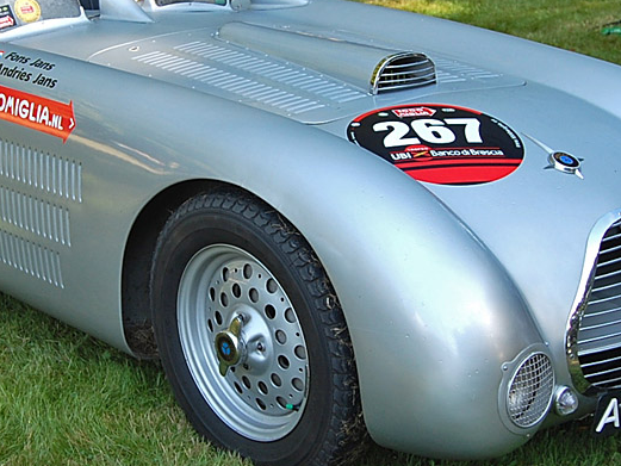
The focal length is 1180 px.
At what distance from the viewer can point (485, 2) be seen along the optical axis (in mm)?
9945

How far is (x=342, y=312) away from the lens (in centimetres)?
275

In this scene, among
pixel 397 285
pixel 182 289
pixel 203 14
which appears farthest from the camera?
pixel 203 14

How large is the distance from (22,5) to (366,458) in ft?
6.44

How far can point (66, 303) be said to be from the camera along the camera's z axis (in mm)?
3480

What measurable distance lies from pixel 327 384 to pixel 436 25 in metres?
2.01

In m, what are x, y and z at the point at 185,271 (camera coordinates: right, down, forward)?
(-0.33, 0.10, 3.10)

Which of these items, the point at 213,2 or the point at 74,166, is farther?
the point at 213,2

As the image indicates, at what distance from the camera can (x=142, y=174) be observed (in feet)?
10.2

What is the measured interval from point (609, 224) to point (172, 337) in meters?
1.17

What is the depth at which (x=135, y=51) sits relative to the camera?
12.6 feet

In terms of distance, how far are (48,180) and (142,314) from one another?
0.49 metres

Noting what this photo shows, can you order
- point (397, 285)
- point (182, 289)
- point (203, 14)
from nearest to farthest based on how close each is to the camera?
point (397, 285) < point (182, 289) < point (203, 14)

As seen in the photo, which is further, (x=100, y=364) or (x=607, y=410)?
(x=100, y=364)

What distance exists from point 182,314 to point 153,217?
28 cm

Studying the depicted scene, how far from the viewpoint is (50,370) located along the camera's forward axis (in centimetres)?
359

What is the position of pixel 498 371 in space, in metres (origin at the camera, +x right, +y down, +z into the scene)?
(0.41, 0.30, 2.65)

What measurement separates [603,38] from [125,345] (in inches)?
231

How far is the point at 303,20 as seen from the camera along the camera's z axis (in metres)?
4.48

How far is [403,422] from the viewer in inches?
107

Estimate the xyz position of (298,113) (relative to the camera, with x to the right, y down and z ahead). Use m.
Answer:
(-0.03, -0.33, 3.27)

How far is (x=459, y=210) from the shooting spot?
9.50 feet

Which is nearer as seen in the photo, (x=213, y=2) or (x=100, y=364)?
(x=100, y=364)
